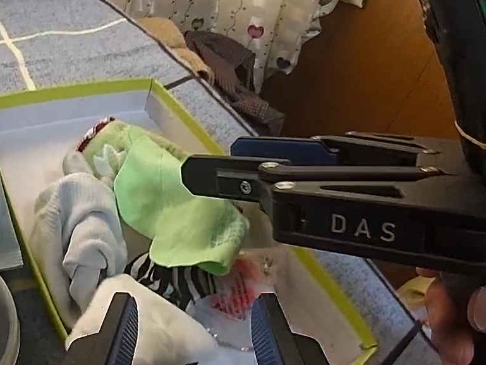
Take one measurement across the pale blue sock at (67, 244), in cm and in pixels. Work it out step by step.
Physical size ≈ 4.6 cm
Edge pixels: (38, 257), (120, 223)
Size in pixels = √((120 − 38)² + (257 − 223)²) = 89 px
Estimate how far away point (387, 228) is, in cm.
9.9
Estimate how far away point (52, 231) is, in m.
0.183
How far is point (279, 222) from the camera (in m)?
0.118
